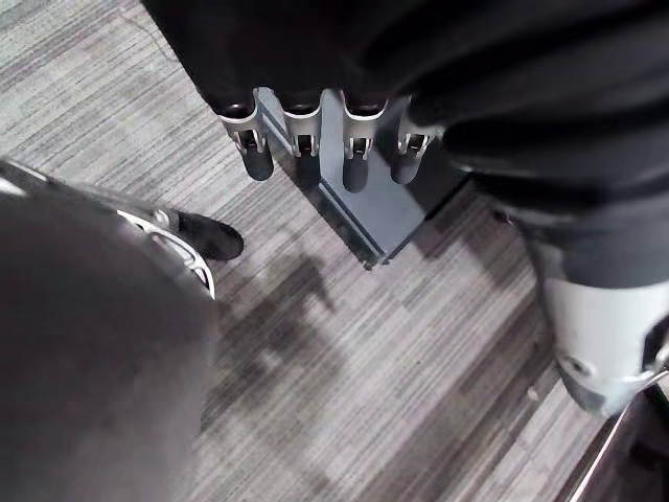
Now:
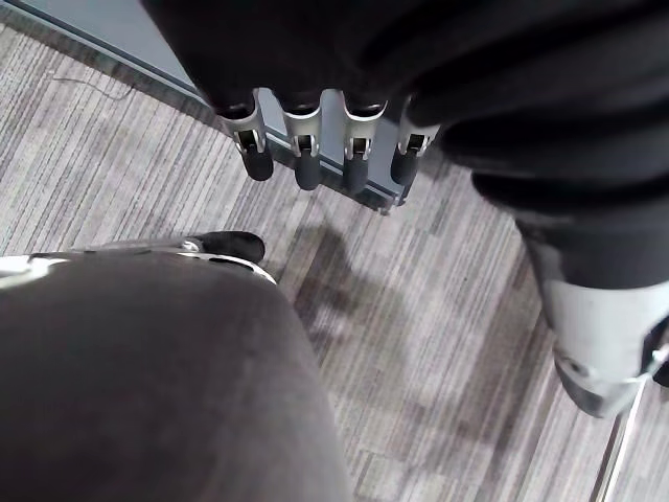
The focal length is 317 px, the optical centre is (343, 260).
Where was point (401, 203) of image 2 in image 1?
[386, 263]
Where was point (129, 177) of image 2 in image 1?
[146, 130]
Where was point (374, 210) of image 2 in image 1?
[359, 261]
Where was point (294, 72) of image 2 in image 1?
on the gripper
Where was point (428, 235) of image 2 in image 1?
[399, 305]
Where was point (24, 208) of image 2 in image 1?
[31, 113]
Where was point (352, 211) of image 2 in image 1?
[339, 253]
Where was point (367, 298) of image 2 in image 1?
[319, 341]
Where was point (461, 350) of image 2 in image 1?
[388, 433]
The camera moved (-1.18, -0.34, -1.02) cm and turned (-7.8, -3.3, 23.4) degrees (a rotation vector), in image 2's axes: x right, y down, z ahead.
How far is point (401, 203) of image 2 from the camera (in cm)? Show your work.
Same point in image 1: (386, 263)
Lens distortion: small
Without the rotation = (386, 263) rotated by (7.8, 3.3, -23.4) degrees = (394, 199)
Parallax in x = 394 − 401 = -7 px, too small to triangulate
Estimated depth ≈ 48.8 cm
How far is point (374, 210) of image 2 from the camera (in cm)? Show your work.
Same point in image 1: (359, 261)
Lens distortion: small
Without the rotation = (359, 261) rotated by (7.8, 3.3, -23.4) degrees = (367, 208)
Parallax in x = 367 − 374 = -7 px, too small to triangulate
Estimated depth ≈ 61.6 cm
